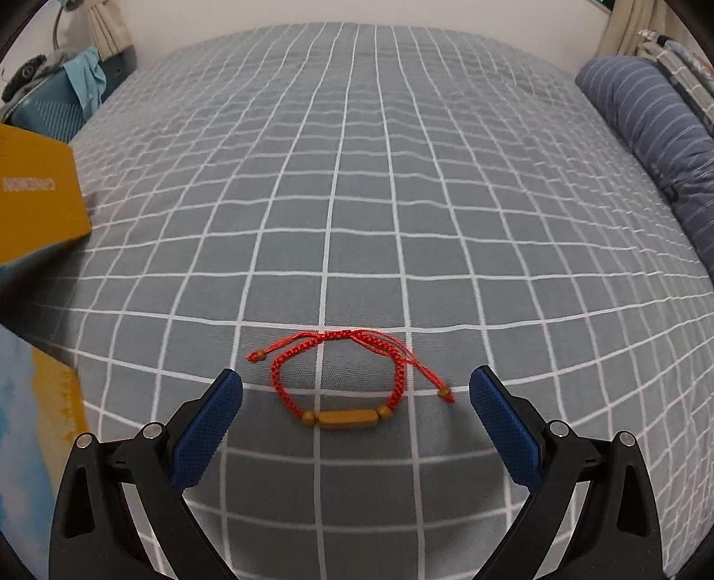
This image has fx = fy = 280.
quick q: pixel <344, 69> under 36 inches from the cam?
a: Yes b: No
a
Range to pixel <294, 426>?
a: 38.0 inches b: 5.0 inches c: 9.9 inches d: 19.4 inches
b
Is pixel <382, 324> nearer the camera than pixel <356, 165> is?
a: No b: Yes
b
How far is pixel <382, 324> from pixel <356, 165>?
a: 6.3 inches b: 9.5 inches c: 4.2 inches
a
For this image, determine the depth of pixel <298, 520>.
a: 7.0 inches b: 4.0 inches
b
distance camera pixel <456, 185>
a: 19.9 inches b: 9.4 inches c: 4.4 inches
b
Where along the depth axis is pixel <356, 270>, counting from the camera?
a: 7.1 inches b: 2.4 inches c: 4.1 inches
a
